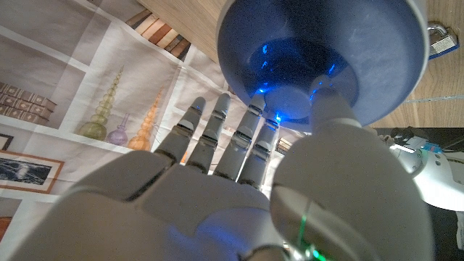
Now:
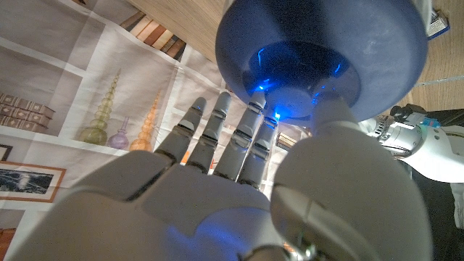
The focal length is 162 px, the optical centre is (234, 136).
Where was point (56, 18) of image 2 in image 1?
[62, 13]
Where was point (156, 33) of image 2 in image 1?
[161, 32]
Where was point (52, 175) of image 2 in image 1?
[50, 167]
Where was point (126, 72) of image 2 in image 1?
[129, 69]
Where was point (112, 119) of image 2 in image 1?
[112, 115]
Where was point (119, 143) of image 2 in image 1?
[118, 140]
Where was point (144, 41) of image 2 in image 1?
[149, 39]
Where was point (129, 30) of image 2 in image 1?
[134, 28]
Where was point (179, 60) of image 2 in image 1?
[182, 60]
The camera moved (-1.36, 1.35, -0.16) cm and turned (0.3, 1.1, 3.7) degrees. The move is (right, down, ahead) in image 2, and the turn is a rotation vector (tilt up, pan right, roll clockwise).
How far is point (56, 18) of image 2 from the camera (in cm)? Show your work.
Match in image 1: (62, 13)
Lens distortion: small, but non-square pixels can throw off triangulation
Depth ~ 39.5 cm
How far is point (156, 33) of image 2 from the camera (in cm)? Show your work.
Match in image 1: (161, 32)
Lens distortion: small, but non-square pixels can throw off triangulation
Depth ~ 53.1 cm
